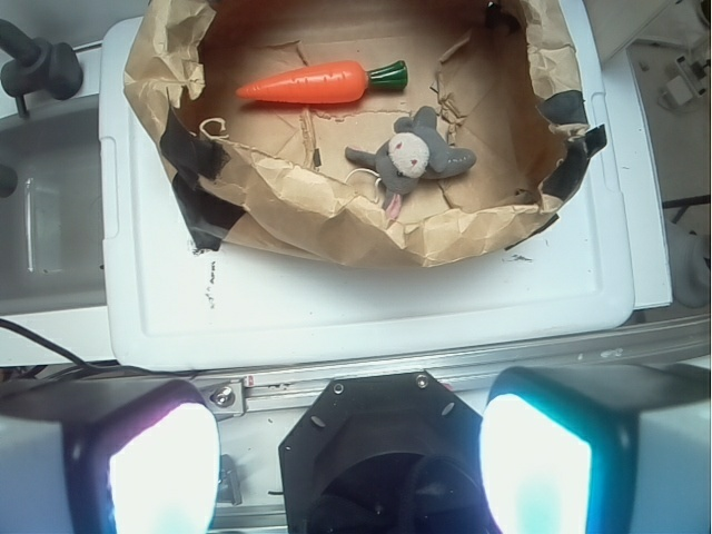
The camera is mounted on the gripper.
Prompt: Let me know the depth of point column 569, row 304. In meters, please. Roughly is fine. Number only.
Response: 0.27

Prompt: Point column 661, row 348: how much farther than point column 455, row 220 (meters)? Roughly is fine. Number only.
Response: 0.09

Prompt: how far point column 270, row 118 from point column 455, row 220
In meters, please. Roughly is fine. Number only.
Response: 0.17

Prompt: In three-dimensional space, how far apart are point column 600, row 266 and point column 569, row 304 (meters)? Roughly is fine. Number only.
Response: 0.04

Prompt: Length of the straight line joining point column 580, row 195 and point column 241, row 487 (meters)? Roughly is fine. Number only.
Response: 0.34

Prompt: i need the depth for point column 600, row 266
In meters, please. Roughly is fine. Number only.
Response: 0.27

Prompt: From this vantage point, how far off is point column 580, row 195 (meters)? Roughly is fine. Number only.
Response: 0.28

